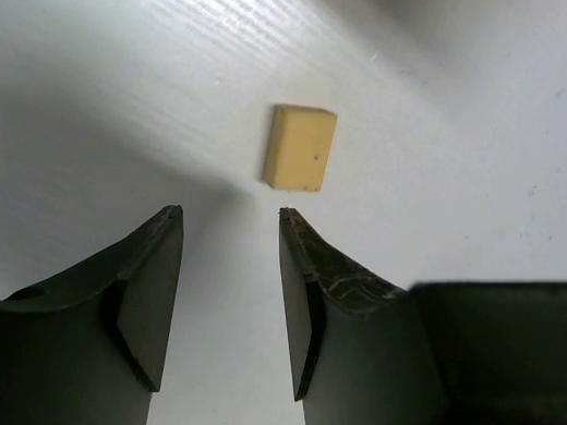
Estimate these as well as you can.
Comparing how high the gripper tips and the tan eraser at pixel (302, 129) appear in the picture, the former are lower.
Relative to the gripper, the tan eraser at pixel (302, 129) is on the right.
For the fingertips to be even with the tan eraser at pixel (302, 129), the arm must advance 4 centimeters.
